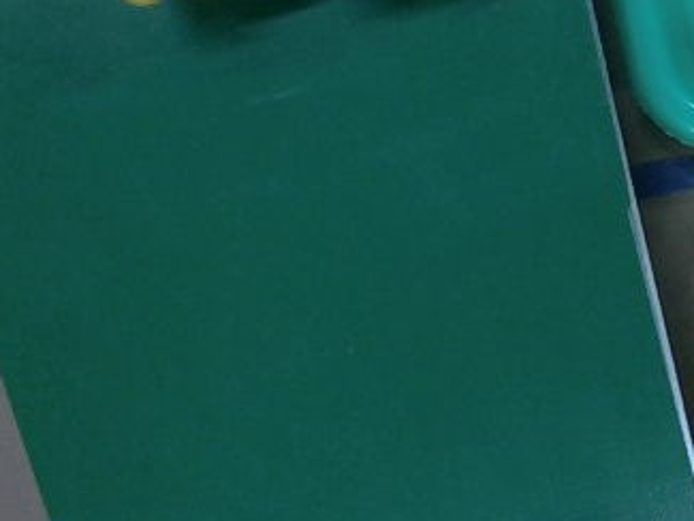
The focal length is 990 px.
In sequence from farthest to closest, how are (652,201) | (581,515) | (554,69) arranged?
(652,201)
(581,515)
(554,69)

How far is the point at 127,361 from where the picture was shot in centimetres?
23.3

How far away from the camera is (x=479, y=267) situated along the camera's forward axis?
8.47 inches

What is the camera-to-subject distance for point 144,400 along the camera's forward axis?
0.23m

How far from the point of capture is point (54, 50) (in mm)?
220

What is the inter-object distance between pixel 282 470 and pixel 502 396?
0.05 meters

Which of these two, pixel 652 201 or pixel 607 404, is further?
pixel 652 201

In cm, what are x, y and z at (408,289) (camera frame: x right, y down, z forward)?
(1.4, 0.6, 21.9)

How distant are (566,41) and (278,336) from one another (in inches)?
3.56

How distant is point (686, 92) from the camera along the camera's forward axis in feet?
0.80

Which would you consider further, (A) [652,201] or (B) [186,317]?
(A) [652,201]

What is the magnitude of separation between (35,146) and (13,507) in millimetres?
149

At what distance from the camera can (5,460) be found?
12.82 inches

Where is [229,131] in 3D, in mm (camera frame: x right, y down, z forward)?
(-25, -28, 218)

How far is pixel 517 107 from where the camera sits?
206 millimetres

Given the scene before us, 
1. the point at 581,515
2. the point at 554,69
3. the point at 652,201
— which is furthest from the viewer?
the point at 652,201

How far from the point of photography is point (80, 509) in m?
0.24

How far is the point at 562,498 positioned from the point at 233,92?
0.380 ft

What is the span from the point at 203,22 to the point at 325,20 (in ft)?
0.09

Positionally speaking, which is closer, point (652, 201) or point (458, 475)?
point (458, 475)

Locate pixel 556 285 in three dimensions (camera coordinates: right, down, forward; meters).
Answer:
(0.045, 0.005, 0.213)

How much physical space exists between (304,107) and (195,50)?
0.086ft

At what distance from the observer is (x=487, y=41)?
0.670ft
